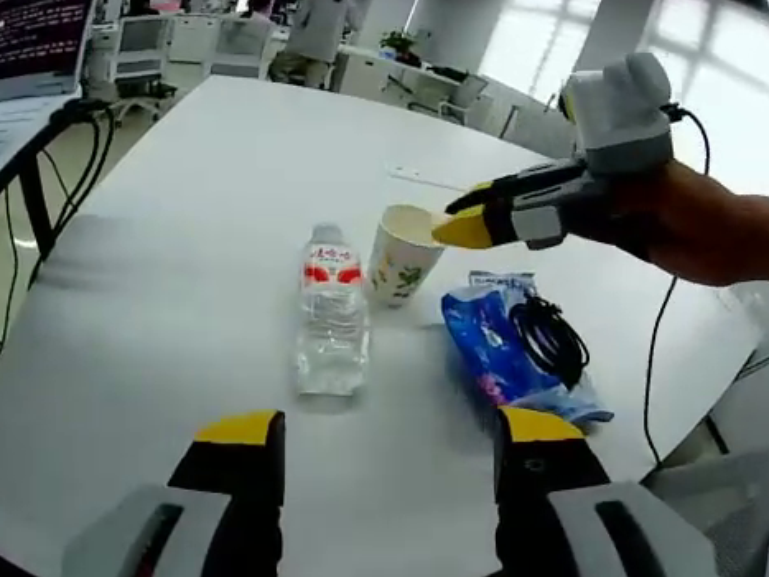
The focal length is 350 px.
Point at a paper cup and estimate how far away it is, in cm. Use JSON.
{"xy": [405, 251], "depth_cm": 29.5}
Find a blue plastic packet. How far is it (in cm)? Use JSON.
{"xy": [475, 309], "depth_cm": 33.4}
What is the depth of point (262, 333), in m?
0.27
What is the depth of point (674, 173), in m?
0.15
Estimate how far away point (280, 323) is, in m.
0.28
